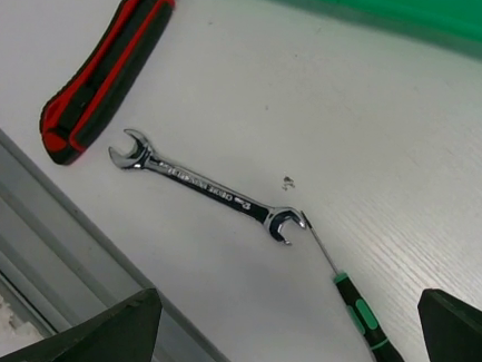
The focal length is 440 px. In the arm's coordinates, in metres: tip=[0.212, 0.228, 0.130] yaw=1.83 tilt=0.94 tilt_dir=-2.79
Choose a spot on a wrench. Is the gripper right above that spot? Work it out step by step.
Wrench: at (205, 187)
Where the gripper would land: (317, 287)
Error right in the image ≈ -0.075 m
Error up in the image ≈ 0.068 m
Image right, in the arm's axes = (cos(yaw), sin(yaw)) = (cos(1.83), sin(1.83)) = (-0.256, 0.967)
Image up, in the arm's axes = (-sin(yaw), cos(yaw)) = (-0.967, -0.256)
Move = error right * image right + error up * image up = -0.075 * (-0.256, 0.967) + 0.068 * (-0.967, -0.256) = (-0.047, -0.090) m
Target = tip + move = (0.212, 0.228) + (-0.047, -0.090) = (0.165, 0.138) m
Length of the move = sqrt((-0.047)^2 + (-0.090)^2) = 0.102 m
Lined up (within 0.02 m)? 0.102 >= 0.02, so no
